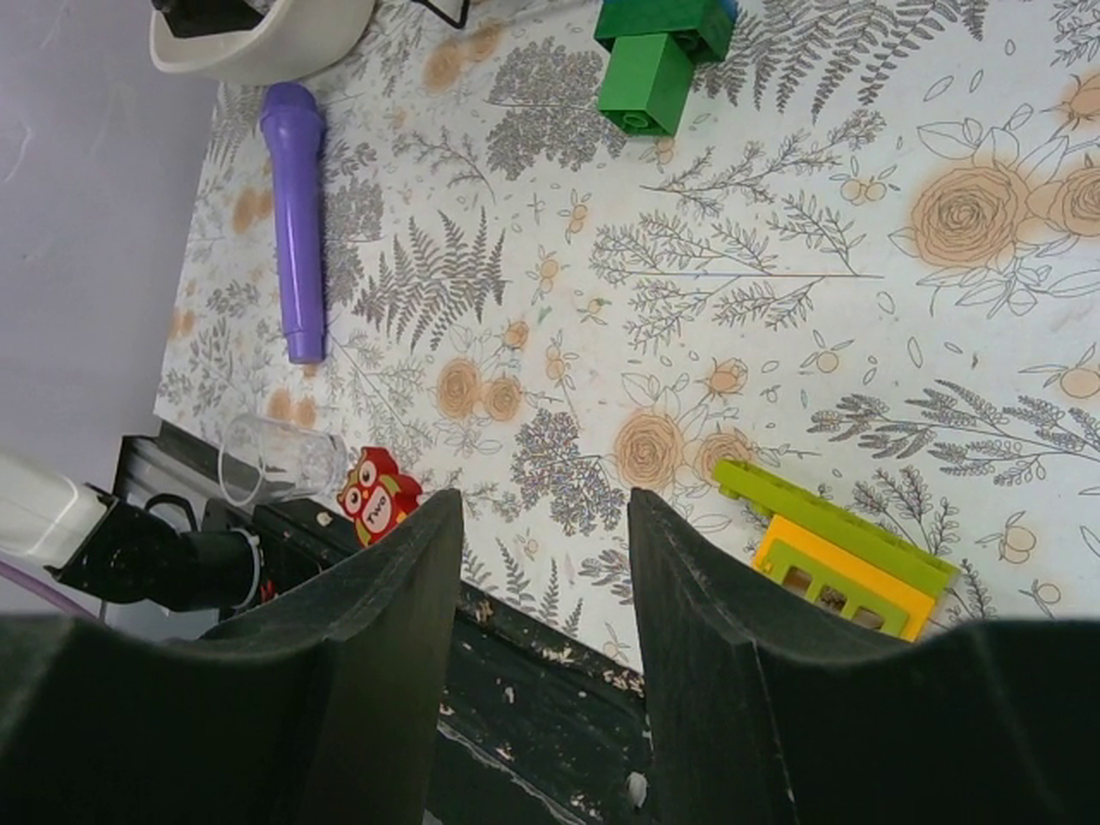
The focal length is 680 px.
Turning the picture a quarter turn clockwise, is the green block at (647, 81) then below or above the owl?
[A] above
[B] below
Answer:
[B]
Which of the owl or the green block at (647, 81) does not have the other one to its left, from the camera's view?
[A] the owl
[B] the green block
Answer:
[A]
